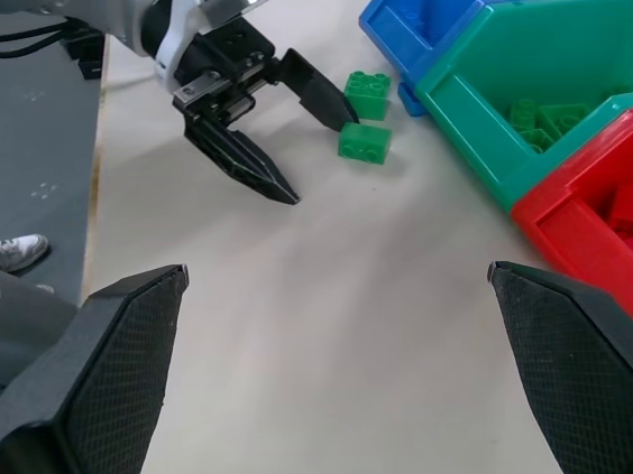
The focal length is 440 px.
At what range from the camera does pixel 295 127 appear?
13.22 inches

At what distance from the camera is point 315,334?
0.716ft

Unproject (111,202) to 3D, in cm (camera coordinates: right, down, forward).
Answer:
(-12.6, -2.1, 27.3)

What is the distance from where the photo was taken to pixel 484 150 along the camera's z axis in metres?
0.251

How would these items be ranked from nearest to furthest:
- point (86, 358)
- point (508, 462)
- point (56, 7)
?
1. point (86, 358)
2. point (508, 462)
3. point (56, 7)

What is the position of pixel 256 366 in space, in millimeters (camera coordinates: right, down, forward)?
(-28, 61, 208)

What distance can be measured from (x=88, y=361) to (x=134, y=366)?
0.012m

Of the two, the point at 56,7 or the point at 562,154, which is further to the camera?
the point at 56,7

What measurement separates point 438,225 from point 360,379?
106 mm

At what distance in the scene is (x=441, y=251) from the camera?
9.74 inches

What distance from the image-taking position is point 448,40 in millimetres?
286

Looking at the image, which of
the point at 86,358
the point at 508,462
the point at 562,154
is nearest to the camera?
the point at 86,358

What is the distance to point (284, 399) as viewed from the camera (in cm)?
19.7

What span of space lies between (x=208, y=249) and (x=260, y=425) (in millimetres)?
108

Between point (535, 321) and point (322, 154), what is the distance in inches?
9.57

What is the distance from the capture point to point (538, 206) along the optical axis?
21.6cm

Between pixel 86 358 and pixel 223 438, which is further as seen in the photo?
pixel 223 438

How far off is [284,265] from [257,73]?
0.427 ft

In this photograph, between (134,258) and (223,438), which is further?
(134,258)

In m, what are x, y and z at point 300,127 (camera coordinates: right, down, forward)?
(-0.012, -0.083, 0.336)

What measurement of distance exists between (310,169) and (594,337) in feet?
0.807

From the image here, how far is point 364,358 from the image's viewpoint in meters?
0.208

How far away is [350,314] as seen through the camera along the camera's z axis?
0.225 m
